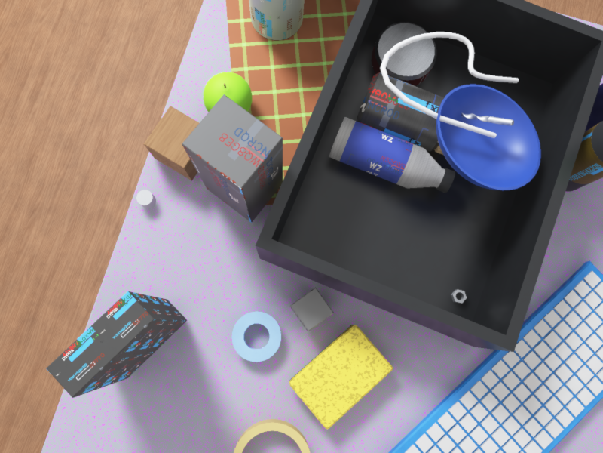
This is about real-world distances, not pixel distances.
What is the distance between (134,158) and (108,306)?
109.6cm

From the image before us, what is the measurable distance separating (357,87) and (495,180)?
0.233 m

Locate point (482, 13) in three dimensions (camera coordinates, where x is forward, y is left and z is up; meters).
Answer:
(0.677, -0.229, 0.270)

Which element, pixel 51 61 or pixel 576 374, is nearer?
pixel 576 374

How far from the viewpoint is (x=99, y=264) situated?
5.342 feet

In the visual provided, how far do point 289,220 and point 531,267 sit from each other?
0.979ft

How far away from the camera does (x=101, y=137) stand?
5.577ft

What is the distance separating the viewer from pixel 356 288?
58.1 centimetres

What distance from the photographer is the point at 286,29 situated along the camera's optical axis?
2.384 ft

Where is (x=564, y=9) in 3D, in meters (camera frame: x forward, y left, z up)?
(1.841, -0.910, 0.749)

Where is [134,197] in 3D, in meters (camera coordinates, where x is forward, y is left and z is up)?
(0.708, 0.222, 0.039)

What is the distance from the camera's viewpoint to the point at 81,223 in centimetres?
164.8

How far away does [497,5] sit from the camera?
652 millimetres

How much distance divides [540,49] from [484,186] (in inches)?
9.32

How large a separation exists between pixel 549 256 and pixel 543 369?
0.489 feet

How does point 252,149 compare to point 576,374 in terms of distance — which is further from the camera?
point 576,374

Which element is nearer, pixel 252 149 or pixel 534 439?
pixel 252 149

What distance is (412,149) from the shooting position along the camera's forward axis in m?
0.674

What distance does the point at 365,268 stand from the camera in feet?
2.290

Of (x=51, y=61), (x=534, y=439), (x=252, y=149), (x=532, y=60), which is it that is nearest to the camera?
(x=252, y=149)

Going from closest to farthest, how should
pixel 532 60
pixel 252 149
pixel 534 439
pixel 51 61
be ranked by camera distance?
1. pixel 252 149
2. pixel 534 439
3. pixel 532 60
4. pixel 51 61

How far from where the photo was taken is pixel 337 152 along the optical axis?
68.2cm

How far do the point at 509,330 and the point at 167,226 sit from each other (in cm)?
43.6
